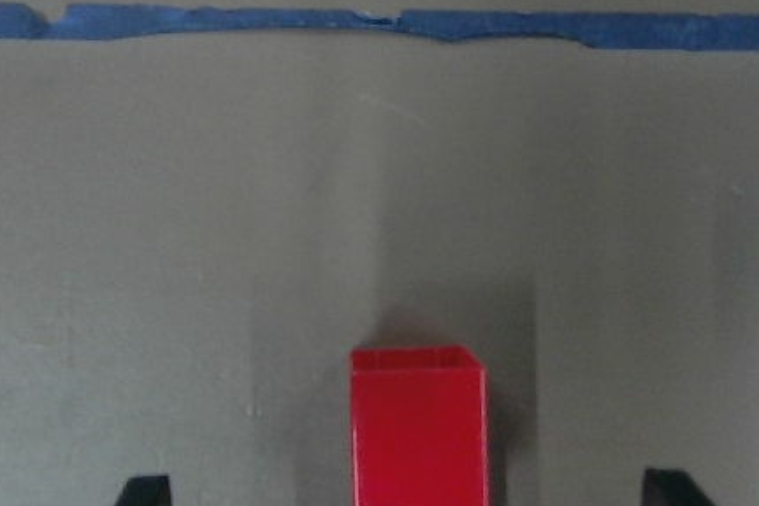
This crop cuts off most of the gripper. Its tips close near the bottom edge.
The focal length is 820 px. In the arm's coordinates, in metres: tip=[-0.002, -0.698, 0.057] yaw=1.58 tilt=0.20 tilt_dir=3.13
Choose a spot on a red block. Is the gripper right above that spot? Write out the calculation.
Red block: at (419, 397)
Where the gripper would land: (394, 463)
Error right in the image ≈ 0.006 m
Error up in the image ≈ 0.015 m
Image right, in the arm's axes = (cos(yaw), sin(yaw)) = (cos(1.58), sin(1.58)) = (-0.009, 1.000)
Image up, in the arm's axes = (-sin(yaw), cos(yaw)) = (-1.000, -0.009)
Move = error right · image right + error up · image up = 0.006 · (-0.009, 1.000) + 0.015 · (-1.000, -0.009) = (-0.015, 0.006) m
New position = tip + move = (-0.002, -0.698) + (-0.015, 0.006) = (-0.017, -0.692) m
Length of the move = √((-0.015)² + 0.006²) = 0.016 m
Lined up (within 0.02 m)? 0.016 < 0.02, so yes
